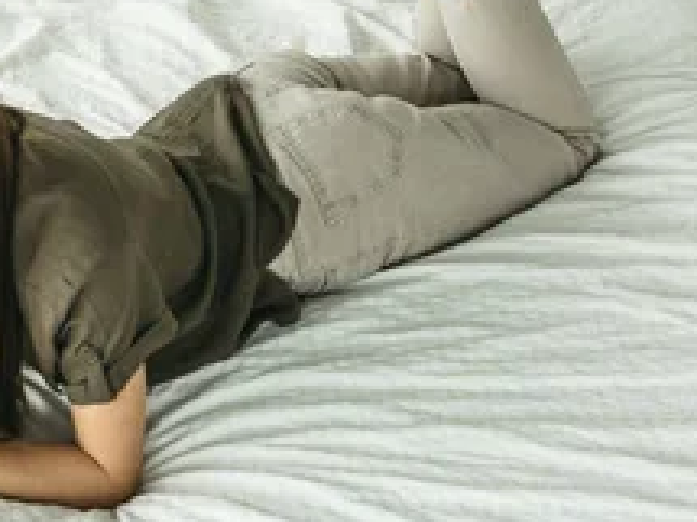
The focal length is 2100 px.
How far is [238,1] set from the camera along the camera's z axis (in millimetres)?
2748

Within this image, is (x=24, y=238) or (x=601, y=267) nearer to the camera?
(x=24, y=238)

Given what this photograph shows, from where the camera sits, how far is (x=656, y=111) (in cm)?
250

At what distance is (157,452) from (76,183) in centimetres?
33

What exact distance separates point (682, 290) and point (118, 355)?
69 cm

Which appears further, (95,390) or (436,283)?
(436,283)

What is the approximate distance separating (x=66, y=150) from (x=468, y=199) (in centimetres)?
59

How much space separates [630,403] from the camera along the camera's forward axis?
2.06 meters

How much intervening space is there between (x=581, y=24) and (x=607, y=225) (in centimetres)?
48

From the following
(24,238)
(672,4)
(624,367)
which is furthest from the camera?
(672,4)

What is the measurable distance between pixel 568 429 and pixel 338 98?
0.43 metres

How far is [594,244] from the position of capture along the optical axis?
2259 millimetres

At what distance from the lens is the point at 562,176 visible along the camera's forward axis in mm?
2361

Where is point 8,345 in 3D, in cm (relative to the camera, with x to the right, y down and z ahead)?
(-30, 7, 183)

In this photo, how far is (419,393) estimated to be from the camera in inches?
80.5

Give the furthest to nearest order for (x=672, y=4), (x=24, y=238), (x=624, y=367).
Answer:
(x=672, y=4)
(x=624, y=367)
(x=24, y=238)

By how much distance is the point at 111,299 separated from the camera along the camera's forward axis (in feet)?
5.77

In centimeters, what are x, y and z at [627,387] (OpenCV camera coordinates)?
(27, 12, 208)

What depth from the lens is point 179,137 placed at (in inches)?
84.0

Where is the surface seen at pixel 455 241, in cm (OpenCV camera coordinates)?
(11, -2, 229)

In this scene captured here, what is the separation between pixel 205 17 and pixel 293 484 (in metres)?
0.93

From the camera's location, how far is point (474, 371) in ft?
6.81
